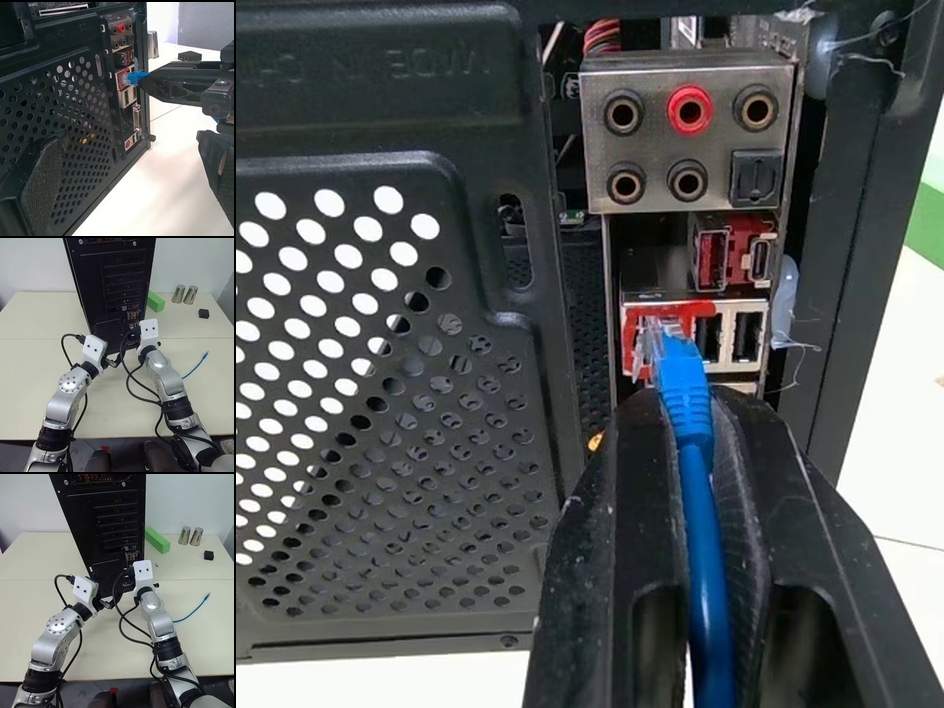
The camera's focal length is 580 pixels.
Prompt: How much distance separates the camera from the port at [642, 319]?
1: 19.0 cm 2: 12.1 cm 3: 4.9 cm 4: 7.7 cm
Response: 2

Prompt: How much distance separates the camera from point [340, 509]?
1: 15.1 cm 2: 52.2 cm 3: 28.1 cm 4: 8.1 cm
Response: 1

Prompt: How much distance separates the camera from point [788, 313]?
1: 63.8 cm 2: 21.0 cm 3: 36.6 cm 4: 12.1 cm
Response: 4

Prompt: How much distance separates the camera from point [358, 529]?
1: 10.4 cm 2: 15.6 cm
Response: 2

